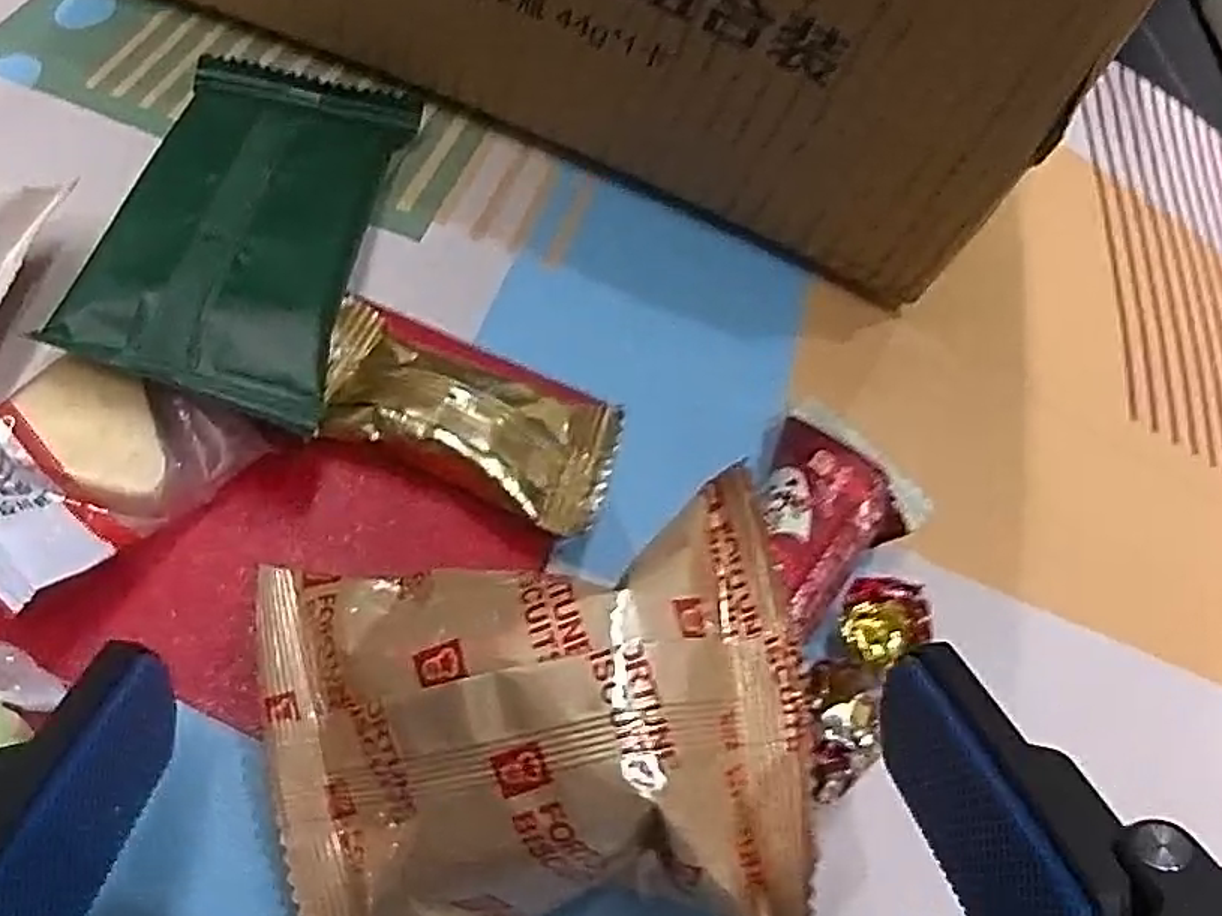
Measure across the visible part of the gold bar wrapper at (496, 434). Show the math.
Actual size ~ 5.4 cm
Edge pixels: (329, 362), (608, 482)
Apparent size = sqrt((608 - 329)**2 + (482 - 362)**2) = 304 px
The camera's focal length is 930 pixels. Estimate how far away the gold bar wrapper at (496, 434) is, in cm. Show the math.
Distance from the camera = focal length * actual size / apparent size = 930 * 5.4 / 304 = 16.5 cm
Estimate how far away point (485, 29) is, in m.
0.191
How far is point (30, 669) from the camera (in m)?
0.124
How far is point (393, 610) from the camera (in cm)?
12.7
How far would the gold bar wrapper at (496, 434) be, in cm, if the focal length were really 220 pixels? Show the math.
Distance from the camera = focal length * actual size / apparent size = 220 * 5.4 / 304 = 3.9 cm
